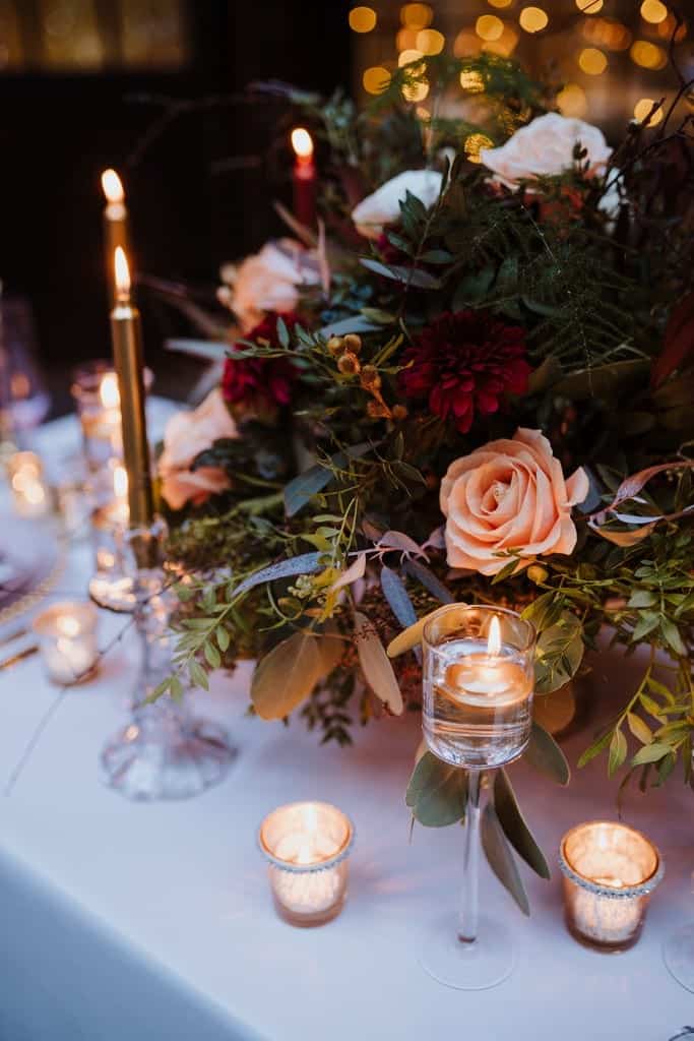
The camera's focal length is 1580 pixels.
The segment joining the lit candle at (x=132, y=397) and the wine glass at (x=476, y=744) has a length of 33.8 cm.
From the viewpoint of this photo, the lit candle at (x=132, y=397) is 101.3 cm away.
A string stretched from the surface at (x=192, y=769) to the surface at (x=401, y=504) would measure 24.6 cm.
